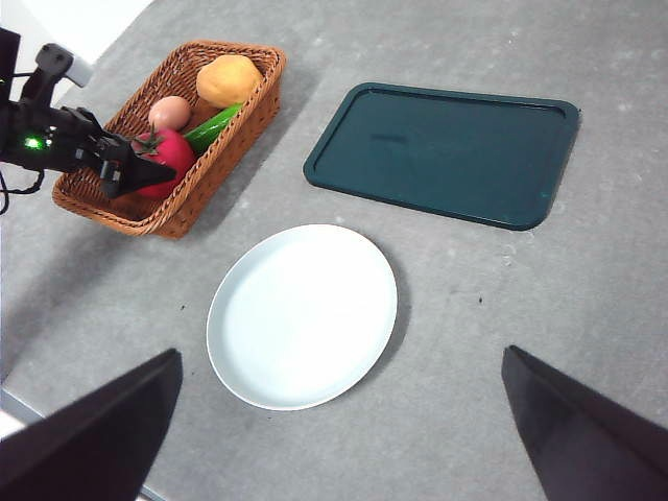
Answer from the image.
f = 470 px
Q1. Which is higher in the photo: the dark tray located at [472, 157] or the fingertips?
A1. the dark tray located at [472, 157]

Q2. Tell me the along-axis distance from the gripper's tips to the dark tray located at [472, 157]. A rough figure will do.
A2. 0.39 metres

